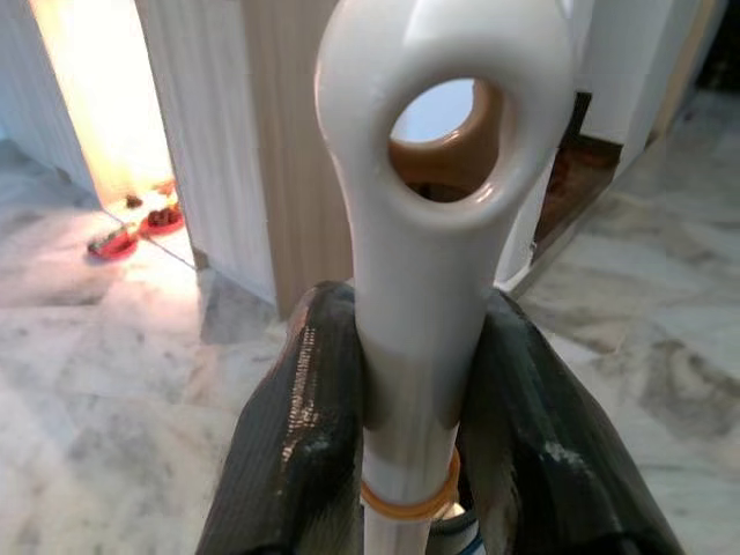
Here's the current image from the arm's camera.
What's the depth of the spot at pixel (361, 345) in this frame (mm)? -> 76 mm
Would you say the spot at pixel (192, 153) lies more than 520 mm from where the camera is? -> Yes
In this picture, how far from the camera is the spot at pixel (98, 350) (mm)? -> 1159 mm
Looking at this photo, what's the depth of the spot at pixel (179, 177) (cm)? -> 126.4 cm
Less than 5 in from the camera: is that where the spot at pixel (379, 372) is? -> Yes
